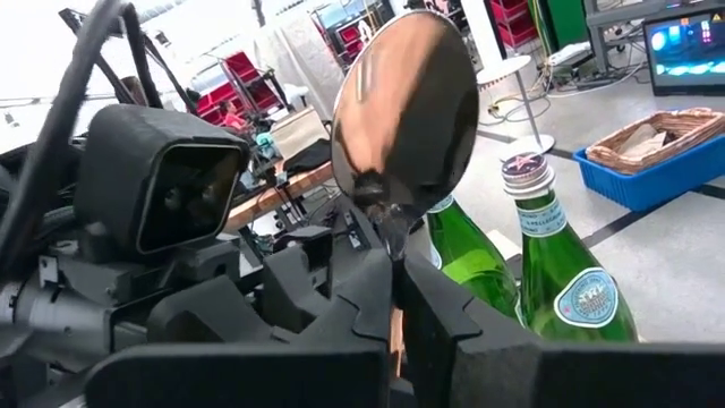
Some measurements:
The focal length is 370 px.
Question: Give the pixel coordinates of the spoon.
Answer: (403, 113)

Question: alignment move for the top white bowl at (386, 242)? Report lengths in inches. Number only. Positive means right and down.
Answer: No top white bowl visible

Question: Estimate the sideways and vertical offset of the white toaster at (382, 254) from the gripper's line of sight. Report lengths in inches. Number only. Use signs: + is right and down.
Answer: No white toaster visible

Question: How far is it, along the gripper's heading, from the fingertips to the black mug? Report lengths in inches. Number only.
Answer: Can't see any black mug

